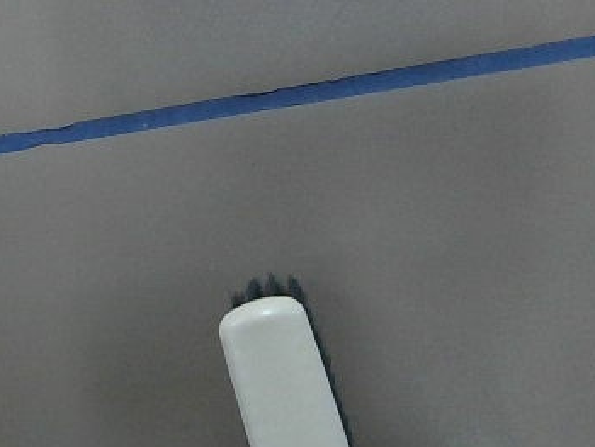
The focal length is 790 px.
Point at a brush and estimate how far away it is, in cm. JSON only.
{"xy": [279, 366], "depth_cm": 32.8}
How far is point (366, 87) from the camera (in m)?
0.386
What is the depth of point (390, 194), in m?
0.380
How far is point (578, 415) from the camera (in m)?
0.358
